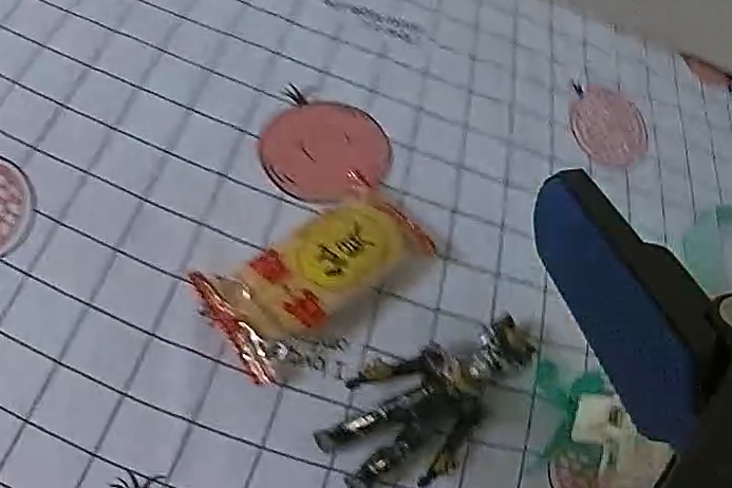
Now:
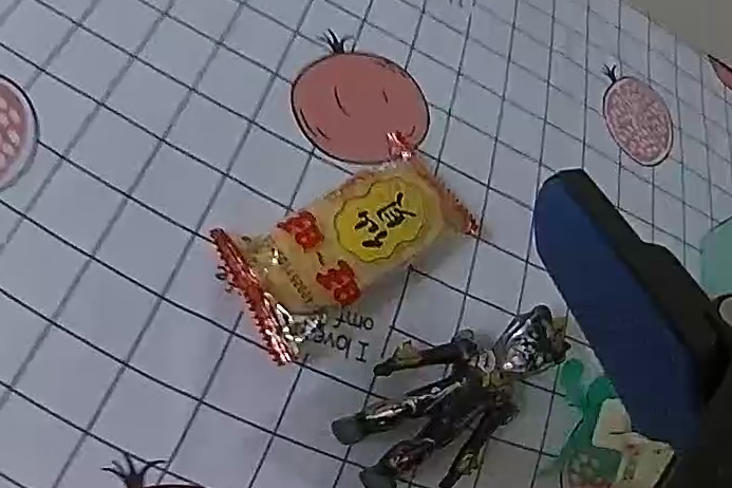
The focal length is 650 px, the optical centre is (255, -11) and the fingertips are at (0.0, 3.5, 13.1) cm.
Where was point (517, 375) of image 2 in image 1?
[486, 380]
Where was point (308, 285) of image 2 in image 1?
[278, 314]
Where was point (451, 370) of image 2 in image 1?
[419, 380]
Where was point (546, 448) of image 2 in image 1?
[530, 446]
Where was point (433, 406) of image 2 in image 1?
[402, 413]
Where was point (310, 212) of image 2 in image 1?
[275, 250]
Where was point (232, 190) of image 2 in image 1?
[209, 237]
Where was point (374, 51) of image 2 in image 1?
[335, 99]
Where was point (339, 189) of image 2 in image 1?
[303, 227]
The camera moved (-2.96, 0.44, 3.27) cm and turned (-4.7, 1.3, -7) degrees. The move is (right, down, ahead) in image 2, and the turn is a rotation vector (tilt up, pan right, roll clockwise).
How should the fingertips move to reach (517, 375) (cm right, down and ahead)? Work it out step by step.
Match in image 1: (486, 380)
Lens distortion: too large to triangulate
Depth by eye ~ 19.8 cm
Right of the camera ~ 9.8 cm
Down from the camera ~ 14.5 cm
From the fingertips = (right, down, depth) - fingertips = (9.8, 14.5, 19.8) - (0.0, 3.5, 13.1) = (9.8, 11.0, 6.7) cm
Is that point where the fingertips would close? no
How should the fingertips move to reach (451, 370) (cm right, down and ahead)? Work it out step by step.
Match in image 1: (419, 380)
Lens distortion: too large to triangulate
Depth by eye ~ 21.9 cm
Right of the camera ~ 7.8 cm
Down from the camera ~ 15.3 cm
From the fingertips = (right, down, depth) - fingertips = (7.8, 15.3, 21.9) - (0.0, 3.5, 13.1) = (7.8, 11.8, 8.8) cm
Is that point where the fingertips would close? no
